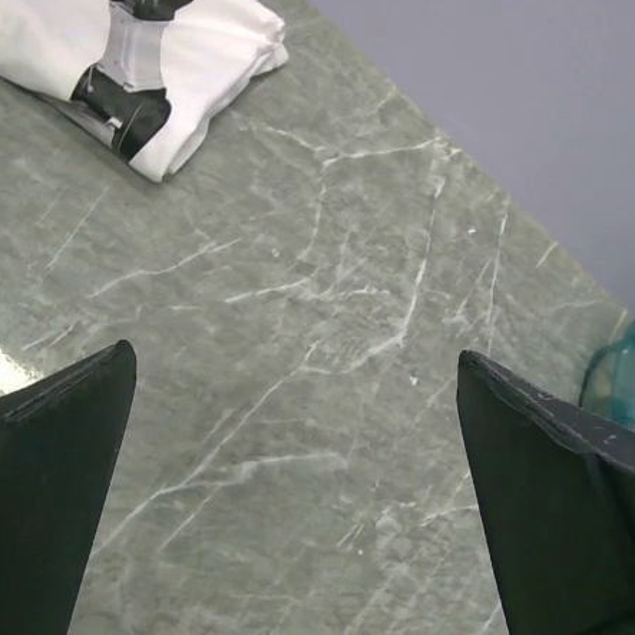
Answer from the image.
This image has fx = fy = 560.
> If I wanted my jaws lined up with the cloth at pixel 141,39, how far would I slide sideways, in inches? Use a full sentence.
I need to move sideways to line up with the cloth at pixel 141,39, and the move is 5.3 in left.
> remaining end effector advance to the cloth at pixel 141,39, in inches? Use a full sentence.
Along where the gripper points, the separation between its tips and the cloth at pixel 141,39 is 13.5 in.
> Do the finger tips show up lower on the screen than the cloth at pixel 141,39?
Yes.
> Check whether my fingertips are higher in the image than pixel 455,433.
Yes.
